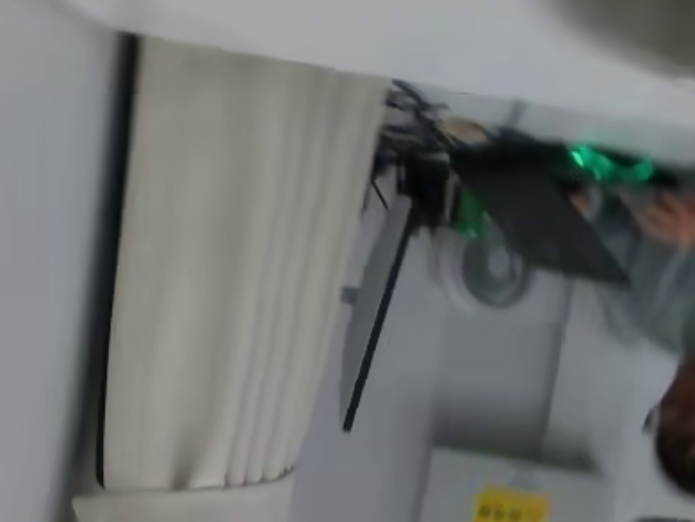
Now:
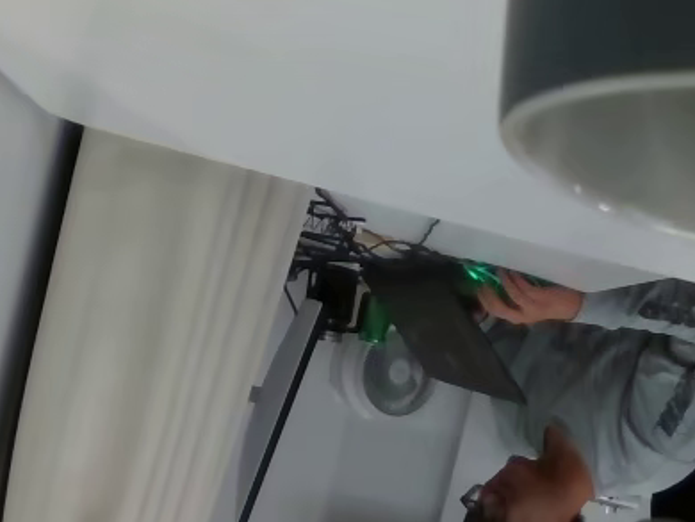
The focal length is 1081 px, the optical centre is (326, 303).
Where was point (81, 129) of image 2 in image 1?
[138, 40]
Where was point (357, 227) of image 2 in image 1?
[442, 115]
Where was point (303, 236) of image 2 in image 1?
[387, 129]
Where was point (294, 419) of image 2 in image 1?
[394, 318]
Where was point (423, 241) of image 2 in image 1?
[513, 124]
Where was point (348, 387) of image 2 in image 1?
[447, 281]
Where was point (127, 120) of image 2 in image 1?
[185, 25]
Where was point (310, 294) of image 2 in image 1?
[401, 189]
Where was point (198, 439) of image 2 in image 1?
[288, 350]
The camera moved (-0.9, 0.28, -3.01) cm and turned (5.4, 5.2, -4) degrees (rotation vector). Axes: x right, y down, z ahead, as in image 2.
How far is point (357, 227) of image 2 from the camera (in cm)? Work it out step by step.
Same point in image 1: (442, 115)
Lens distortion: small
Corrected for the turn = (442, 115) rotated by (-5.4, -5.2, 4) degrees = (352, 224)
Parallax in x = 352 − 357 = -5 px, too small to triangulate
Depth ≈ 139.2 cm
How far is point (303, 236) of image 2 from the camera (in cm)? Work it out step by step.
Same point in image 1: (387, 129)
Lens distortion: small
Corrected for the turn = (387, 129) rotated by (-5.4, -5.2, 4) degrees = (297, 234)
Parallax in x = 297 − 303 = -6 px, too small to triangulate
Depth ≈ 160.3 cm
